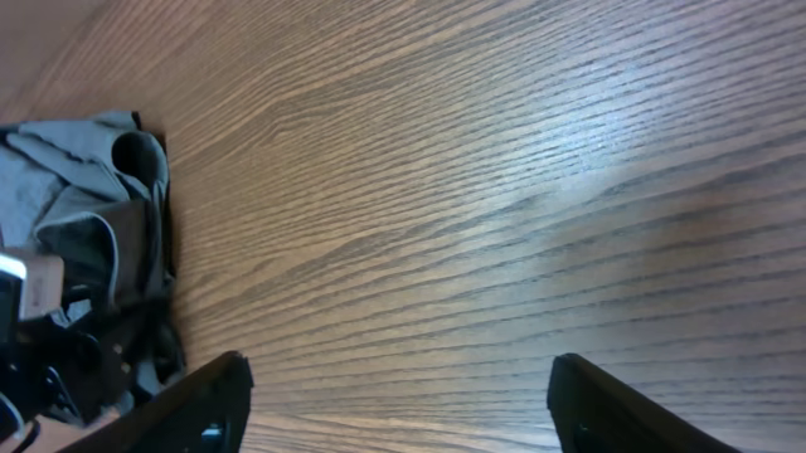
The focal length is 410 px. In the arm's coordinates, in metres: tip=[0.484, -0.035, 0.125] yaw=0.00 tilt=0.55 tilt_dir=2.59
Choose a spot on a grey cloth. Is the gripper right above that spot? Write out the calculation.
Grey cloth: at (82, 165)
Where the gripper would land: (519, 259)
Error right in the picture ≈ -0.380 m
Error up in the picture ≈ 0.046 m
Picture right, in the arm's axes = (cos(yaw), sin(yaw)) = (cos(0.00), sin(0.00)) = (1.000, 0.000)
Picture up, in the arm's axes = (-sin(yaw), cos(yaw)) = (0.000, 1.000)
Move = error right × picture right + error up × picture up = -0.380 × (1.000, 0.000) + 0.046 × (0.000, 1.000) = (-0.380, 0.046) m
New position = tip + move = (0.484, -0.035) + (-0.380, 0.046) = (0.104, 0.011) m
Distance to move = √((-0.380)² + 0.046²) = 0.383 m
Lined up (within 0.02 m)? 0.383 ≥ 0.02, so no
